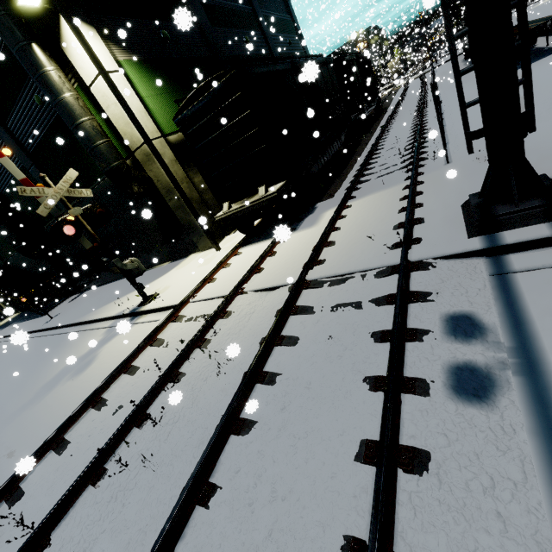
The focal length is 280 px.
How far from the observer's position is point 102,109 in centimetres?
1094

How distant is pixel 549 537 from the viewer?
188cm

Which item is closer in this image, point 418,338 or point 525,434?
point 525,434

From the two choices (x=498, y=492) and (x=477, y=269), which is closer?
(x=498, y=492)

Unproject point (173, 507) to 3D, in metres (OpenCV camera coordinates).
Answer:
(-1.11, 2.51, 2.99)

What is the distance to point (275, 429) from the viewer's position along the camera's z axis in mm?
3432

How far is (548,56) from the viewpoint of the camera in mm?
14727

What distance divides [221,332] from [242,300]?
3.46ft

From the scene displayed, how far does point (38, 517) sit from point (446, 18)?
9480 millimetres

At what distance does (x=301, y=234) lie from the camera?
866 centimetres

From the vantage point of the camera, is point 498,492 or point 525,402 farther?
point 525,402

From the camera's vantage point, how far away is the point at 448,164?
764 centimetres

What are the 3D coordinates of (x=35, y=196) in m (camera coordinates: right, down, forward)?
(-7.26, -2.41, 8.34)

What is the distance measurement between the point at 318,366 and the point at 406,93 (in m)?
35.0

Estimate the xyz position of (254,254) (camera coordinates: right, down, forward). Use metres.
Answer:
(-0.71, -0.74, 9.23)

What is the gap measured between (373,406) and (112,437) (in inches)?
166

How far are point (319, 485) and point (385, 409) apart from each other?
38.5 inches

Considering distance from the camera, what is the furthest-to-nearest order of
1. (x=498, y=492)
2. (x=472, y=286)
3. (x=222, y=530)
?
(x=472, y=286) → (x=222, y=530) → (x=498, y=492)

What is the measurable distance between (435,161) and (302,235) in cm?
454

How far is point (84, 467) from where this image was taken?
181 inches

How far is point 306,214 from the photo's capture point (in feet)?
33.4

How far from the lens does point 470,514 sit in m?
2.09

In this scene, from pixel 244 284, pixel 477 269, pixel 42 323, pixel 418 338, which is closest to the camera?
pixel 418 338
